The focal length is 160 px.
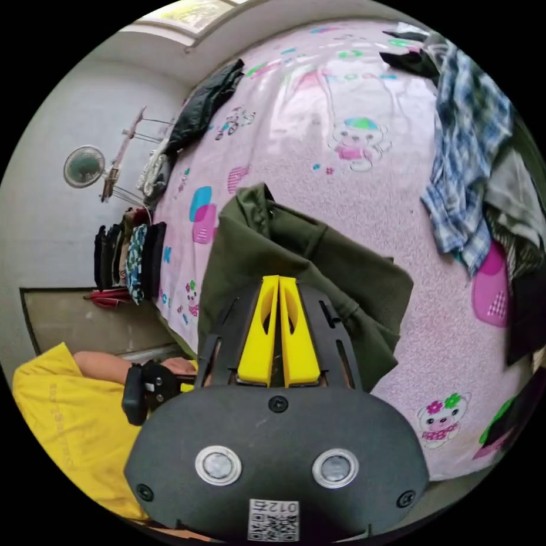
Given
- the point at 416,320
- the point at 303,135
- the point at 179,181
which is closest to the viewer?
the point at 416,320

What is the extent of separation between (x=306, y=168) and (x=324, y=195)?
0.253ft

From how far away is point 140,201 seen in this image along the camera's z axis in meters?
0.962

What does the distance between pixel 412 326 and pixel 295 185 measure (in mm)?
318

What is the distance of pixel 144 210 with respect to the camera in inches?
35.22

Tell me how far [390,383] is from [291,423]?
27.0 centimetres

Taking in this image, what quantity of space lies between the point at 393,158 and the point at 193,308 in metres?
0.637

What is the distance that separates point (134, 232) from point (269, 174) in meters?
0.783

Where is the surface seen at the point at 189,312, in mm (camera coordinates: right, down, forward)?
(-289, 135, 516)

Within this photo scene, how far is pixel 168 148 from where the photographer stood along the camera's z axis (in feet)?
2.170

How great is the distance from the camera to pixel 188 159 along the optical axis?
623 millimetres

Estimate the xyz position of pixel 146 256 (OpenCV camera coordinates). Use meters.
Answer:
(-0.589, -0.080, 0.633)

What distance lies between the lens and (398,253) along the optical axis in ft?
0.650

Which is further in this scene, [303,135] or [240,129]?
[240,129]

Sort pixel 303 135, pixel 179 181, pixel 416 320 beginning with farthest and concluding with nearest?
pixel 179 181 → pixel 303 135 → pixel 416 320

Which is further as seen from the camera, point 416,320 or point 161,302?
point 161,302

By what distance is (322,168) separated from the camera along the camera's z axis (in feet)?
0.865

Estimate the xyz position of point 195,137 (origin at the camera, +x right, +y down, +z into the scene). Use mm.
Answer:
(-367, -641, 575)

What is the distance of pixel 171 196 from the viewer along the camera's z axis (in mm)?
697

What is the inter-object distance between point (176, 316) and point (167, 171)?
812 millimetres

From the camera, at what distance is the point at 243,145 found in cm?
39.6

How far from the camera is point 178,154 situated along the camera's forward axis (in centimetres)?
73.7

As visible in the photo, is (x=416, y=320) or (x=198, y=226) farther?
(x=198, y=226)
